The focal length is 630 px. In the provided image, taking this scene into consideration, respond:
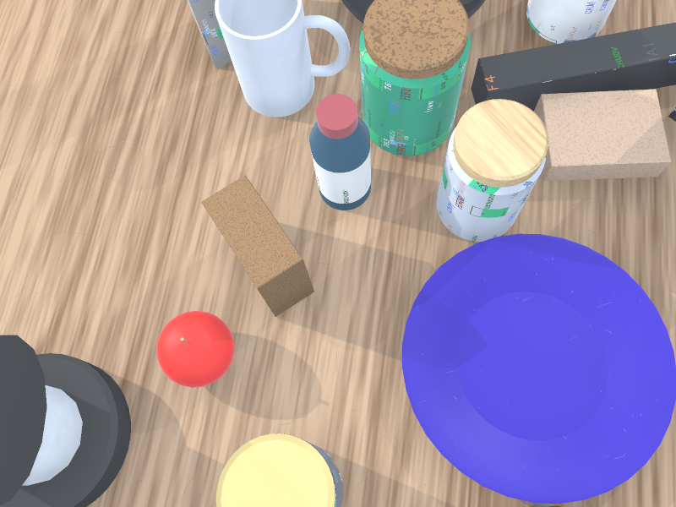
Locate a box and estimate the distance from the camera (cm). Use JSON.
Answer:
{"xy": [260, 245], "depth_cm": 46.5}

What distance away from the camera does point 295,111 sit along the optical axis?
602 millimetres

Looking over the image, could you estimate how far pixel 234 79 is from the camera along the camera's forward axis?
620 millimetres

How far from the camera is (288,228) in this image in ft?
1.852

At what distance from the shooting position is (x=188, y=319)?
19.26 inches

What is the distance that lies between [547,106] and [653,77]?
0.342 ft

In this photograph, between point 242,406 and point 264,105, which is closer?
point 242,406

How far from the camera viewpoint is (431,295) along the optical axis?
0.517m

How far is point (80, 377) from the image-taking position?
1.626 ft

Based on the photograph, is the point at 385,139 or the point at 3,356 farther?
the point at 385,139

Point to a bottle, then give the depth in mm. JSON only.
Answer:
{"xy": [340, 153], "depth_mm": 476}

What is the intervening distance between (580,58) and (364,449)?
1.239 ft

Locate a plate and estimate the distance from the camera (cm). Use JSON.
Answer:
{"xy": [539, 368], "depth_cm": 50.8}

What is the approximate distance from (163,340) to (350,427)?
161 millimetres

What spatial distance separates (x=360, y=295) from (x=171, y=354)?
0.162 meters

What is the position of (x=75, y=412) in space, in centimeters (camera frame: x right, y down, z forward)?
(-19.8, 12.0, 48.0)

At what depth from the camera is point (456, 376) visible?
1.669 ft

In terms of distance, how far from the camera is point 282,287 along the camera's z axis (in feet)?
1.594

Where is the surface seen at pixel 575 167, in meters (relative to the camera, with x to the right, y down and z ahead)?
(0.202, -0.073, 0.540)

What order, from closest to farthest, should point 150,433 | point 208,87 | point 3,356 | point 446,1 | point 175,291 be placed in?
point 3,356 → point 446,1 → point 150,433 → point 175,291 → point 208,87
